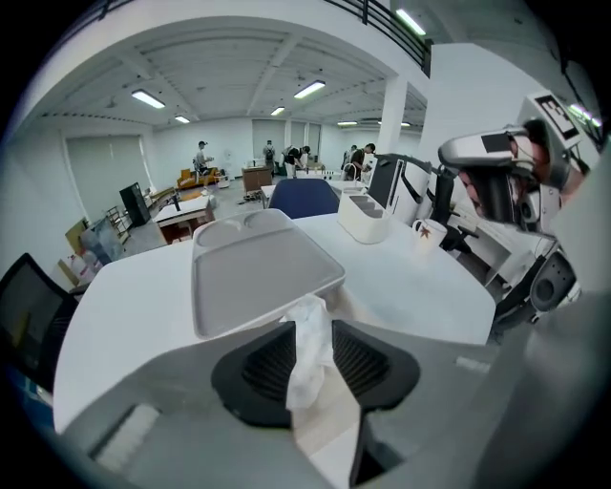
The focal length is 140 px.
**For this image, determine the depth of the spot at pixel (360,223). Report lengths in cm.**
38.7 cm.

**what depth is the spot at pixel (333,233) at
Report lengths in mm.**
438 mm.

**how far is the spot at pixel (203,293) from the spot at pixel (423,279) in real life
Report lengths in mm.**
446 mm.

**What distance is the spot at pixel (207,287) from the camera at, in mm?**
162 mm.

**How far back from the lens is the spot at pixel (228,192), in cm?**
399.8 cm.

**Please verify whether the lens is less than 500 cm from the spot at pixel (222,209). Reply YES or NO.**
YES.

